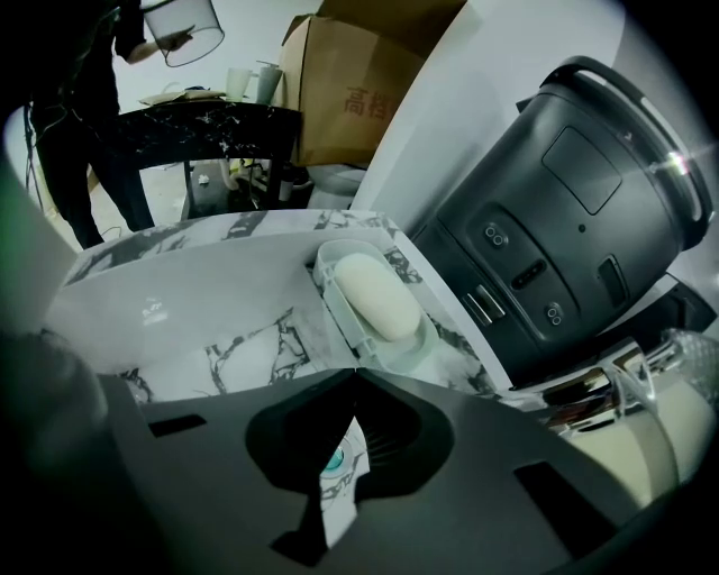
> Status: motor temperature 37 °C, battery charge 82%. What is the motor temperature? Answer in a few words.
37 °C
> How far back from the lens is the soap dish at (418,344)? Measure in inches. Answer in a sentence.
The distance between the camera and the soap dish at (418,344) comes out to 5.9 in.
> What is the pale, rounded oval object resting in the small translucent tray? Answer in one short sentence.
It is a bar of soap.
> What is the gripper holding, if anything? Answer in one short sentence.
The gripper does not appear to be holding anything.
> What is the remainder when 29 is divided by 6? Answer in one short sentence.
The remainder is 5.
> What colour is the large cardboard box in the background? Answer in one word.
Brown
